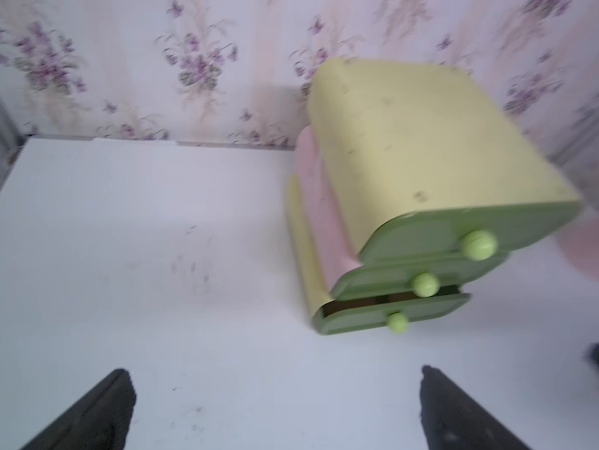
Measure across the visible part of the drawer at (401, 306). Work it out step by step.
Real size ≈ 19.5 cm
Edge pixels: (313, 320), (469, 296)
Size in the image = √((469 - 313)² + (320 - 296)²) = 158 px
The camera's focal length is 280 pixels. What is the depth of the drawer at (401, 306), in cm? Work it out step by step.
Distance from the camera = focal length × real size / size in the image = 280 × 19.5 / 158 = 34.6 cm
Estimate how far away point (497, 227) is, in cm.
23.7
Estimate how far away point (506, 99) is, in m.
0.59
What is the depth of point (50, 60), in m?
0.41
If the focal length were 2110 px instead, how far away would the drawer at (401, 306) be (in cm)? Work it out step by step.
Distance from the camera = focal length × real size / size in the image = 2110 × 19.5 / 158 = 260.4 cm
